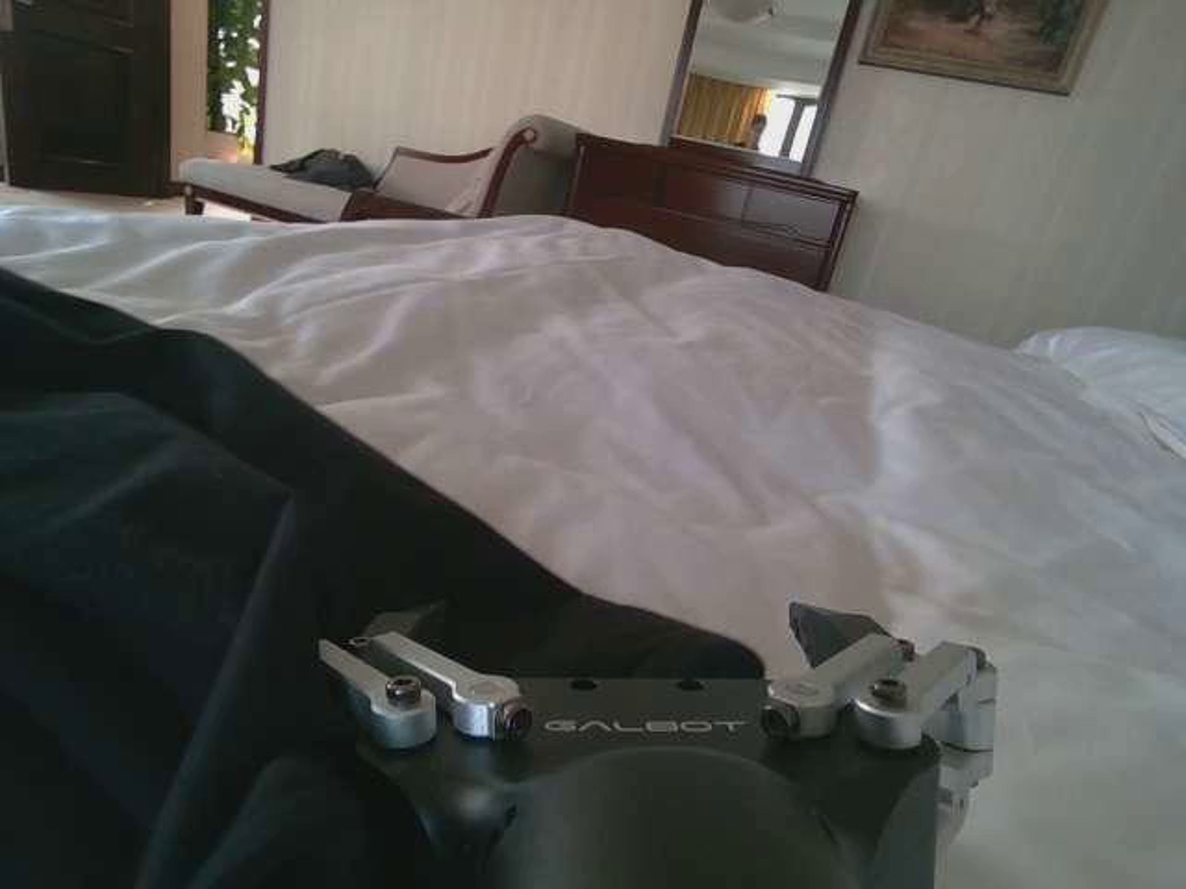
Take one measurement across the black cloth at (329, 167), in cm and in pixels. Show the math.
Physical span ≈ 40.9 cm
Edges: (292, 159), (371, 177)
Span in the image = √((371 - 292)² + (177 - 159)²) = 81 px
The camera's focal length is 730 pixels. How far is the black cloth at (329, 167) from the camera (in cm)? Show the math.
Distance = focal length · physical span / span in the image = 730 · 40.9 / 81 = 368.6 cm
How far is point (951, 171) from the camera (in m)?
2.99
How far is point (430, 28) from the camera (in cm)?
362.7
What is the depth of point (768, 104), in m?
3.14
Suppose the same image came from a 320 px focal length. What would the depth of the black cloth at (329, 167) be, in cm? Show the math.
Distance = focal length · physical span / span in the image = 320 · 40.9 / 81 = 161.6 cm
